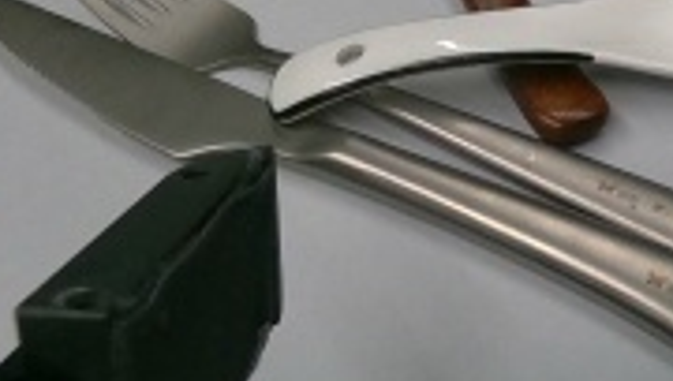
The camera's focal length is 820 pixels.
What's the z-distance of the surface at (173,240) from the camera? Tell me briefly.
Estimated at 79 mm.
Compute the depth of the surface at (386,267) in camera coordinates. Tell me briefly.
About 152 mm.
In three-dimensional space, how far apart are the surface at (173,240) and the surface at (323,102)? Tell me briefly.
Around 92 mm, point to point.
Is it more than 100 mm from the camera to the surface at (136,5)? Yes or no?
Yes.
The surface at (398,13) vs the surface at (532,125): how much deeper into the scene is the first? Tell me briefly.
Roughly 34 mm farther from the camera.
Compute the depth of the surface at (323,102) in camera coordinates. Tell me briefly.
Around 167 mm.
